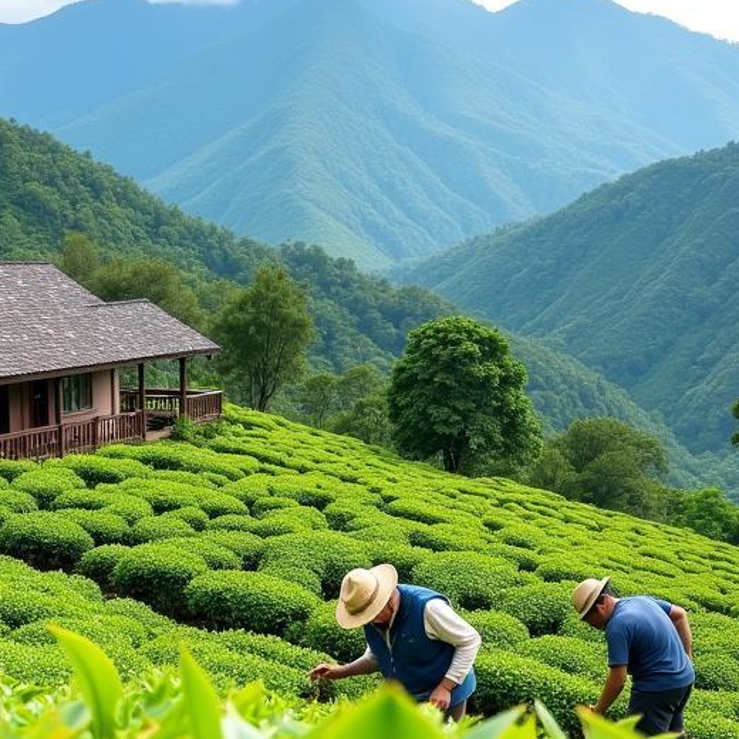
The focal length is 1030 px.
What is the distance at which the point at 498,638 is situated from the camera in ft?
43.8

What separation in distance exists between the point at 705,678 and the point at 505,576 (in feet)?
11.1

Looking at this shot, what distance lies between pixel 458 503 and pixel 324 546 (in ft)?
27.4

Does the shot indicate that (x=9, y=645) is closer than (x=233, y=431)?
Yes

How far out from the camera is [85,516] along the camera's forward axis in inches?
611

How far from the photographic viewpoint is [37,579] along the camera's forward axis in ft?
40.9

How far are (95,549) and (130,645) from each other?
4.58 m

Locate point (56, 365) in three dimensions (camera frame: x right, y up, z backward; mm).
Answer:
(-7145, 84, -22925)

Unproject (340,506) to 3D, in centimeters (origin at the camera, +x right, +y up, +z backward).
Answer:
(-57, -264, -1965)

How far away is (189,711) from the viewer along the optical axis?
1.50 meters

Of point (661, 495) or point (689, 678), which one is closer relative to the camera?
point (689, 678)

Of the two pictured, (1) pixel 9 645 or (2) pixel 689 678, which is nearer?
(2) pixel 689 678

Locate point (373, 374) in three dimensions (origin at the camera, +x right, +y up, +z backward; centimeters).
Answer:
(14, -38, -6434)

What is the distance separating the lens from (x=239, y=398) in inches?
2039

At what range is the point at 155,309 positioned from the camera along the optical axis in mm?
30743

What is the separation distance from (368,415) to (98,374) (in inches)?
1098

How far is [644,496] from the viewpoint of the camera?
50.0 m

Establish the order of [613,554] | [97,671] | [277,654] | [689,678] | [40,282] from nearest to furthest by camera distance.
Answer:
[97,671] < [689,678] < [277,654] < [613,554] < [40,282]

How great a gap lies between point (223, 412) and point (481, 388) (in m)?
9.28

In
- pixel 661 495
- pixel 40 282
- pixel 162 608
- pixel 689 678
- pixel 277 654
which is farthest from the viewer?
pixel 661 495

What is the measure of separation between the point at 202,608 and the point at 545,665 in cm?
430

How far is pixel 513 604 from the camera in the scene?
14.9m

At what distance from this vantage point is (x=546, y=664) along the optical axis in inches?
485
